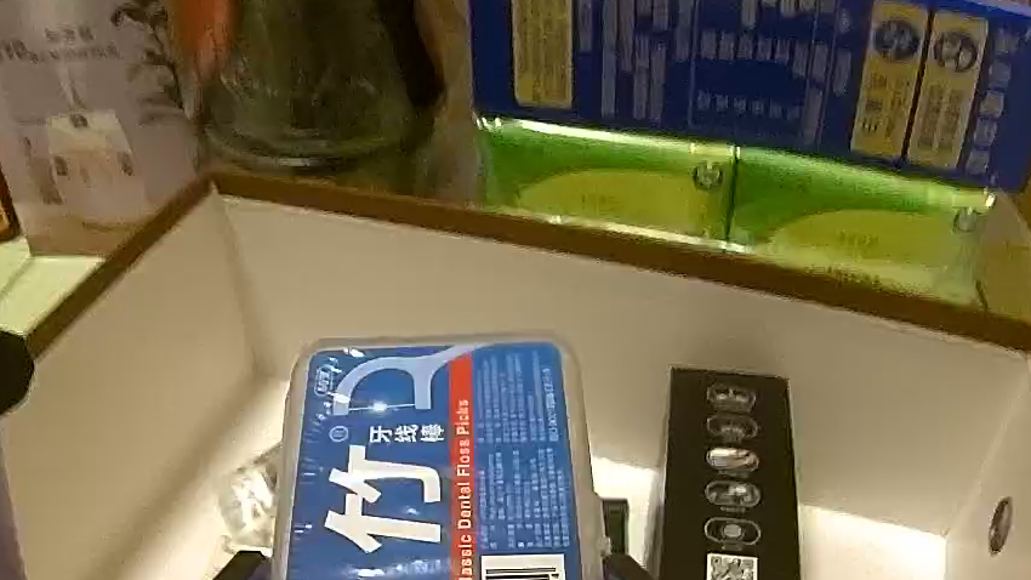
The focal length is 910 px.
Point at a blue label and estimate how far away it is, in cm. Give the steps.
Location: (437, 549)
Opposite edges: (288, 544), (579, 534)
Apparent size = sqrt((579 - 288)^2 + (544 - 534)^2) = 291 px
Real size: about 4.3 cm
Depth = focal length * real size / apparent size = 910 * 4.3 / 291 = 13.4 cm
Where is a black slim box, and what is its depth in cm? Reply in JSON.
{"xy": [728, 476], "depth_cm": 27.7}
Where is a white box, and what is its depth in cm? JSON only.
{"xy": [1007, 415], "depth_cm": 28.5}
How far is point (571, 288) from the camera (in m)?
0.336
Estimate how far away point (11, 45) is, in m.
0.442
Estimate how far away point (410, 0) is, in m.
0.433
